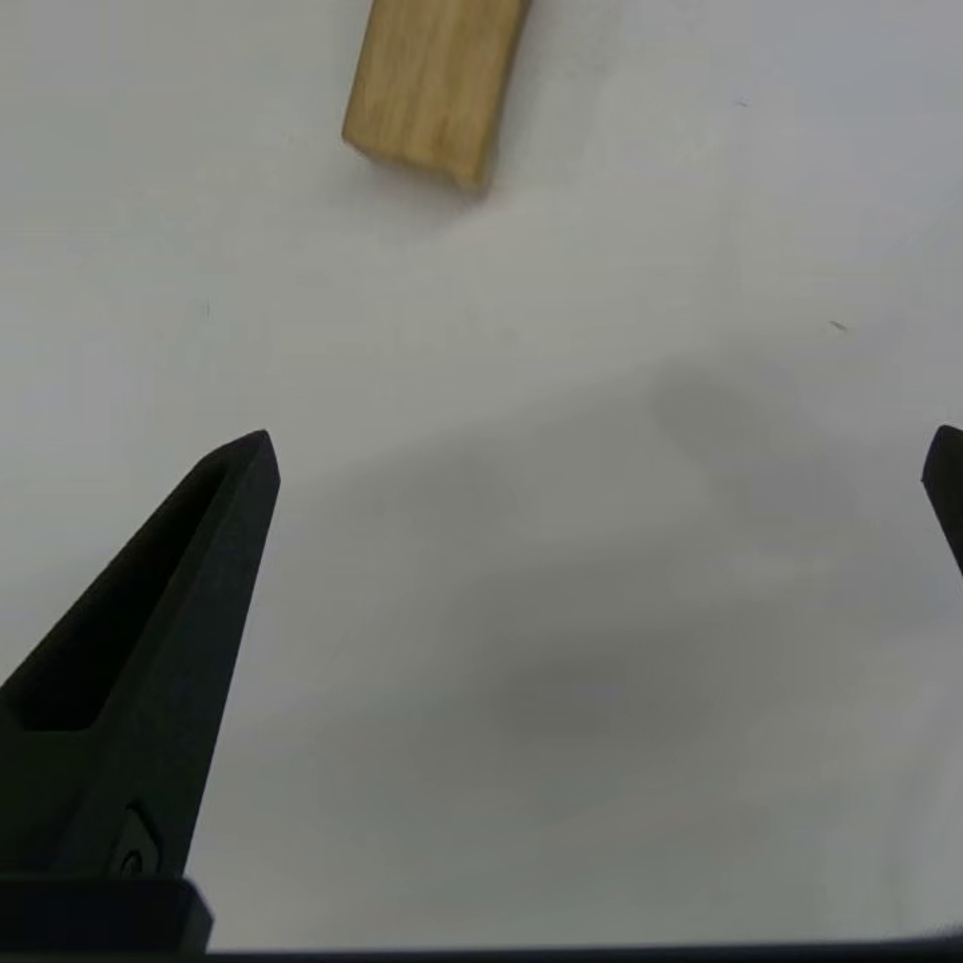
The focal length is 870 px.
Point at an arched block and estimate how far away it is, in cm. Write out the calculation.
Pixel: (434, 86)
Edges: (358, 62), (504, 97)
Size in the image = sqrt((504 - 358)^2 + (97 - 62)^2) = 150 px
True size: about 2.9 cm
Depth = focal length * true size / size in the image = 870 * 2.9 / 150 = 16.8 cm
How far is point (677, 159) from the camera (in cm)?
19.8
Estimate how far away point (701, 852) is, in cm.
23.4
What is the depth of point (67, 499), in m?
0.22
